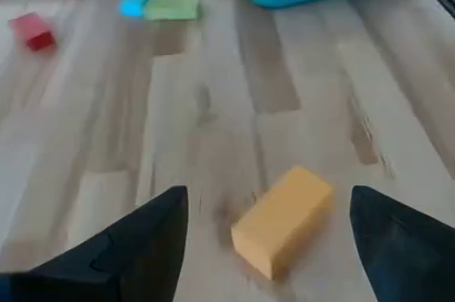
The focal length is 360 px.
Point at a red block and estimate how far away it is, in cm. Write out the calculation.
Location: (31, 28)
Endpoints: (19, 37), (49, 25)
Span in pixels = √((49 − 19)² + (37 − 25)²) = 32 px
Actual span ≈ 3.4 cm
Depth = focal length × actual span ÷ span in pixels = 360 × 3.4 ÷ 32 = 38.2 cm
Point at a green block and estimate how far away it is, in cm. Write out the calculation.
Location: (173, 7)
Endpoints: (144, 7), (198, 7)
Span in pixels = 198 − 144 = 54 px
Actual span ≈ 6.4 cm
Depth = focal length × actual span ÷ span in pixels = 360 × 6.4 ÷ 54 = 42.7 cm
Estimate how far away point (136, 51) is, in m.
0.377
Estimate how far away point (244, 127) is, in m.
0.293
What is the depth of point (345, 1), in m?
0.413
